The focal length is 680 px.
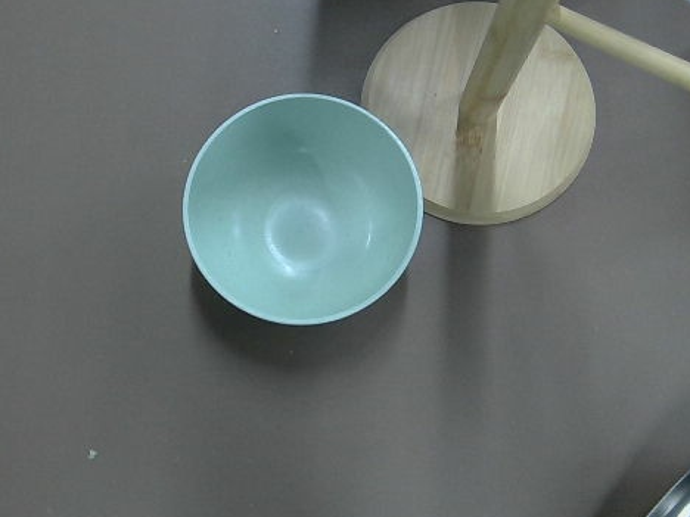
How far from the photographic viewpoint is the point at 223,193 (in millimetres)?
407

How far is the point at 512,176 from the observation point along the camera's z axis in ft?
1.429

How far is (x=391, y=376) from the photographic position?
422 millimetres

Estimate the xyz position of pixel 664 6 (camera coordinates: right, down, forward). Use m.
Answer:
(0.218, -0.172, 0.472)

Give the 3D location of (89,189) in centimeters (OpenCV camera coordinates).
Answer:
(-16.9, -4.6, 44.4)

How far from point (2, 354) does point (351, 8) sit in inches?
12.78

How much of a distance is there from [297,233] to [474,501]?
7.62 inches

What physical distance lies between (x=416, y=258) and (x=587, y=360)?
0.398ft

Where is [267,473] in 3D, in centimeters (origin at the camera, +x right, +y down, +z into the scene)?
(-4.7, 13.0, 41.0)

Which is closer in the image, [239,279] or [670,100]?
[239,279]

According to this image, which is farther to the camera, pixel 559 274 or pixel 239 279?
pixel 559 274

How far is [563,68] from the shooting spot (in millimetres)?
450

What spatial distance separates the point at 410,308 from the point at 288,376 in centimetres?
8.7

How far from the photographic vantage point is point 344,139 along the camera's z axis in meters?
0.411

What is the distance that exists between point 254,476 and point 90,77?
286 mm

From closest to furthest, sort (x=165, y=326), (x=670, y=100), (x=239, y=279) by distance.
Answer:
(x=239, y=279), (x=165, y=326), (x=670, y=100)

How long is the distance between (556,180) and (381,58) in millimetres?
139

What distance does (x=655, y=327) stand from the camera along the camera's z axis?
1.407 ft

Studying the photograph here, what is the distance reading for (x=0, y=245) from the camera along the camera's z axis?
0.436 m

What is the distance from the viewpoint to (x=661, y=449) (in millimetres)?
415

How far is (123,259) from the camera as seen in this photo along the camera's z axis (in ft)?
1.426

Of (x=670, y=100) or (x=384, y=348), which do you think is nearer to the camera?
(x=384, y=348)

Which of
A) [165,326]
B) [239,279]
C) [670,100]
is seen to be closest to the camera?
[239,279]
